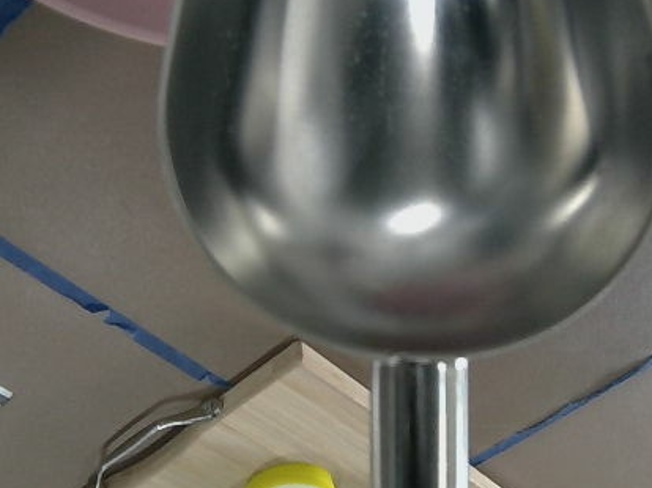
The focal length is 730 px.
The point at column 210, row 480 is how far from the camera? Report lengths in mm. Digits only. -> 450
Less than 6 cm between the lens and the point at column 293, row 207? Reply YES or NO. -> NO.
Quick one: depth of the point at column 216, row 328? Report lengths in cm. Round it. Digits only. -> 40
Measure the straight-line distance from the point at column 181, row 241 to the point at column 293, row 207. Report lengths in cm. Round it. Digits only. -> 27
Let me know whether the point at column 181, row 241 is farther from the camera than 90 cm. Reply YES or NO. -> NO.
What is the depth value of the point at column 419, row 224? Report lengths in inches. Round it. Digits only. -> 4
